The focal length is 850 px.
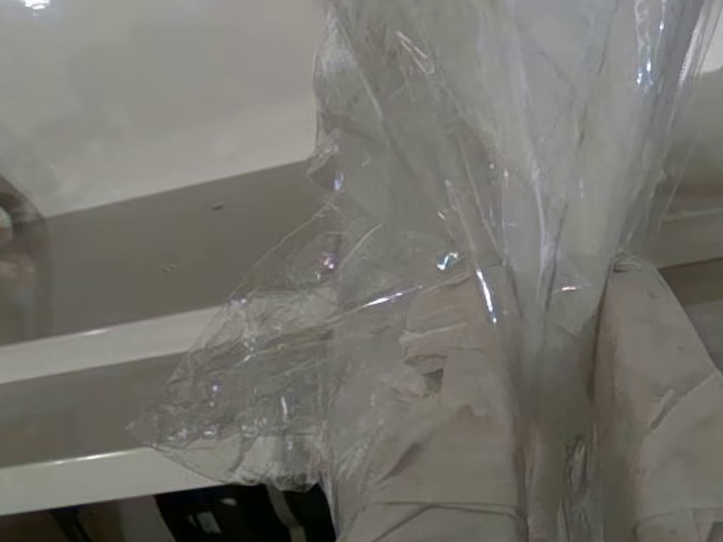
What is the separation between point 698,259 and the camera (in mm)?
252

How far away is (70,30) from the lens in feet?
1.427

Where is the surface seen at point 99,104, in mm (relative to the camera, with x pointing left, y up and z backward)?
(129, 82, -451)

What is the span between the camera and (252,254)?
344 millimetres

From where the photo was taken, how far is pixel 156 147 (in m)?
0.456

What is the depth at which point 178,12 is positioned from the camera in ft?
1.376

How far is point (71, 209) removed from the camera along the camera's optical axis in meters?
0.485

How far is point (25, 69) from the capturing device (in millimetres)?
450

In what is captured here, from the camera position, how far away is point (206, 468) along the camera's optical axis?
0.256 metres

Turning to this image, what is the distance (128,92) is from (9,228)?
97 millimetres

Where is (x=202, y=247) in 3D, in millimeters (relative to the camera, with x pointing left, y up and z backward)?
(65, 9, -369)

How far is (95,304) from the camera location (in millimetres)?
348

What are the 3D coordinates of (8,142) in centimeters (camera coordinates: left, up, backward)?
(18.1, 6.6, -47.3)
